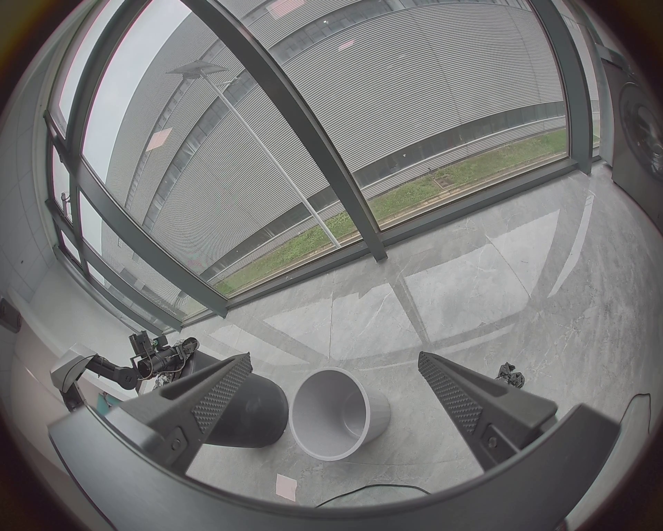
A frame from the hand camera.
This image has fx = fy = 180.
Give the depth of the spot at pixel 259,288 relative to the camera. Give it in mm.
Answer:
That's 1319mm.
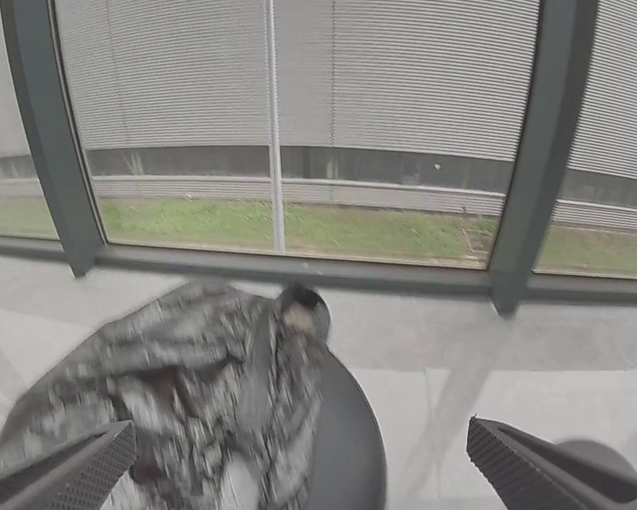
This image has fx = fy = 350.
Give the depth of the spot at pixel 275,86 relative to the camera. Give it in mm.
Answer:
That's 885mm.
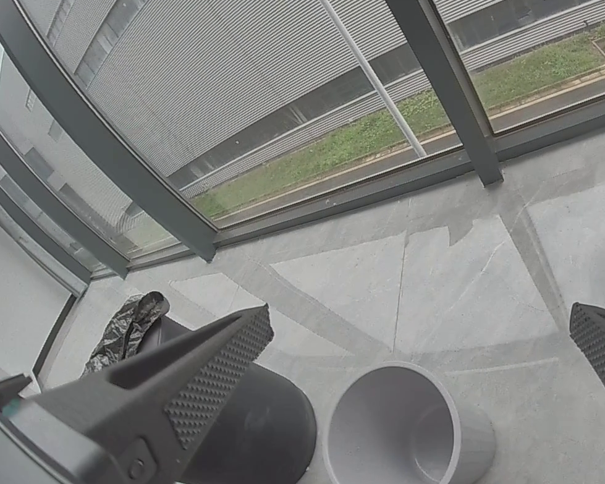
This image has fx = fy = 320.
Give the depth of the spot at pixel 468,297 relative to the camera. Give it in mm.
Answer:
That's 706mm.
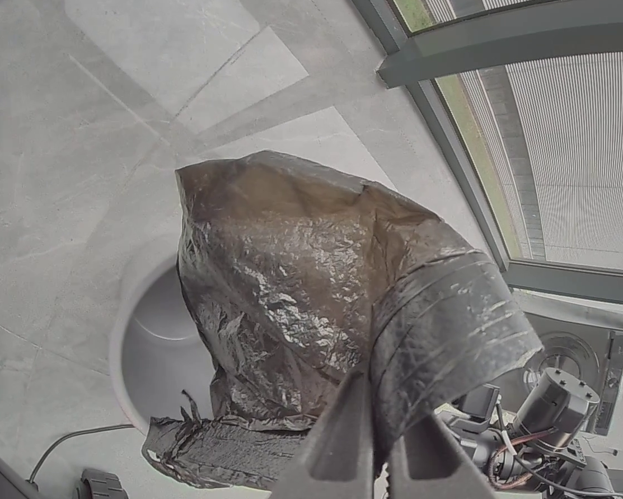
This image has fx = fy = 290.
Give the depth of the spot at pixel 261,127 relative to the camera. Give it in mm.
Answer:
That's 506mm.
